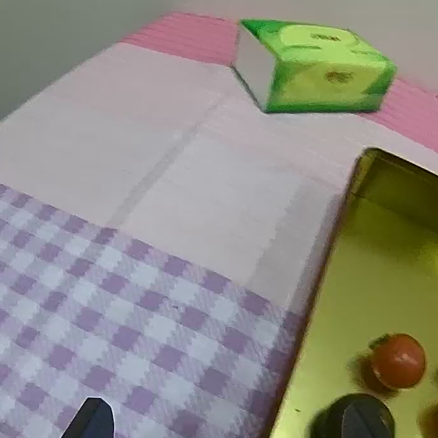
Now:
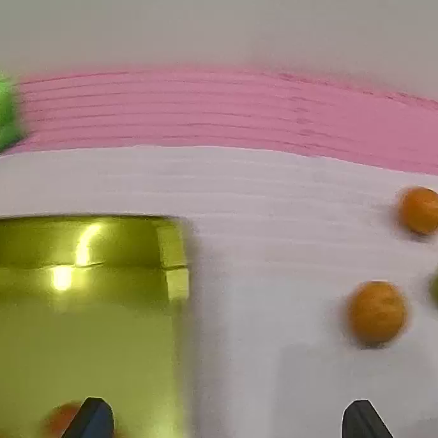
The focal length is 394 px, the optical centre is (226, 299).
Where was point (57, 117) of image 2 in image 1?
[399, 109]
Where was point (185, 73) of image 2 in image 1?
out of view
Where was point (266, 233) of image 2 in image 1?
out of view
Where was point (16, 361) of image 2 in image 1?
[420, 295]
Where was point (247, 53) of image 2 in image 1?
out of view
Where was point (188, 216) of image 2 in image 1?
out of view
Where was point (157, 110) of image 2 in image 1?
out of view
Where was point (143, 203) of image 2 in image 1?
out of view
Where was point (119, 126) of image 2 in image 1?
out of view
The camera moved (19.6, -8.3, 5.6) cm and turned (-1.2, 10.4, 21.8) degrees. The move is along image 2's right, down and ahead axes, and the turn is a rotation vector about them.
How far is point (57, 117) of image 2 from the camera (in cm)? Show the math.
In image 1: (399, 109)
Lens distortion: too large to triangulate
Depth ≈ 32.9 cm
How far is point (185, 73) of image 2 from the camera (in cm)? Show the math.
In image 1: out of view, so can't triangulate
Depth ≈ 37.6 cm
